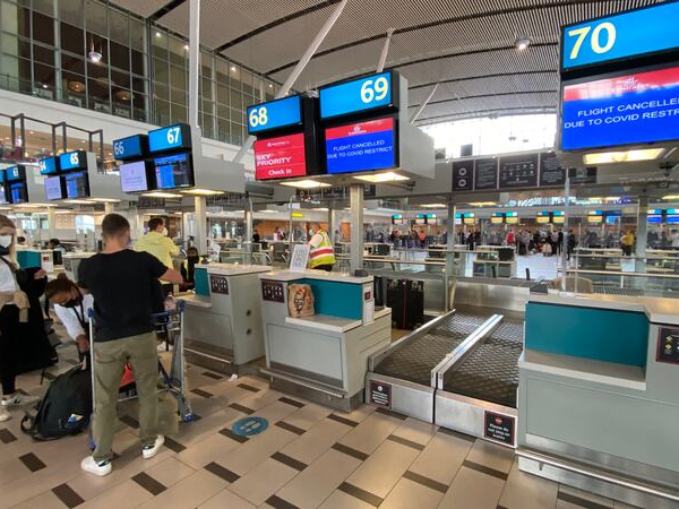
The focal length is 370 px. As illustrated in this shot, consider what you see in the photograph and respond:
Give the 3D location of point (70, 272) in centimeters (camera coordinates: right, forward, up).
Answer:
(-541, 768, -36)

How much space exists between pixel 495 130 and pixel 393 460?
27744 mm

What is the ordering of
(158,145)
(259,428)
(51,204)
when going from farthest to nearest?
(51,204)
(158,145)
(259,428)

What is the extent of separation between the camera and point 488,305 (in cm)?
678

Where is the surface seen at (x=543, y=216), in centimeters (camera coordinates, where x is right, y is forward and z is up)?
(851, 1480, 156)

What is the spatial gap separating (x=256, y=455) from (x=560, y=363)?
2353 millimetres

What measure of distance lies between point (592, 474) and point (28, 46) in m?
19.1

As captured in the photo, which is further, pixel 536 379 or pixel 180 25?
pixel 180 25

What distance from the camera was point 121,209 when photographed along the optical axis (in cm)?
1063

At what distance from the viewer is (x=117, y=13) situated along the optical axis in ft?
49.3

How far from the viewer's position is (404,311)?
6.39 m

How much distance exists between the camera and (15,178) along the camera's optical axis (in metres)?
9.24

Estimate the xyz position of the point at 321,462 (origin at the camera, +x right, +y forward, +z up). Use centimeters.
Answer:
(-12, 275, -156)

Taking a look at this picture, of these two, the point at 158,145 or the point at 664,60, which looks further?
the point at 158,145

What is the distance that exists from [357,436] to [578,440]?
1651 mm

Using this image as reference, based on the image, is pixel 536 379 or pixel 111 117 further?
pixel 111 117

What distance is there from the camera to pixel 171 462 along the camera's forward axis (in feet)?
9.17

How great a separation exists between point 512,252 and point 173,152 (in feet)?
28.9

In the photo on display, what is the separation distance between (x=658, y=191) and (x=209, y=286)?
24.0 feet

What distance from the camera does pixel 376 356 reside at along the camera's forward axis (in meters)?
3.84

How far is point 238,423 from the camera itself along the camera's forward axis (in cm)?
334

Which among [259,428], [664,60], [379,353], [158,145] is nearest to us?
[664,60]

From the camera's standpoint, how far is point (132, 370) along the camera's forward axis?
2756 millimetres
